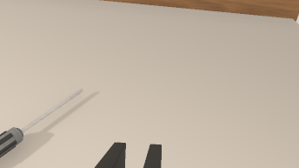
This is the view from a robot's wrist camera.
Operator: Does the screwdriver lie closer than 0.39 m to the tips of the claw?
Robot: Yes
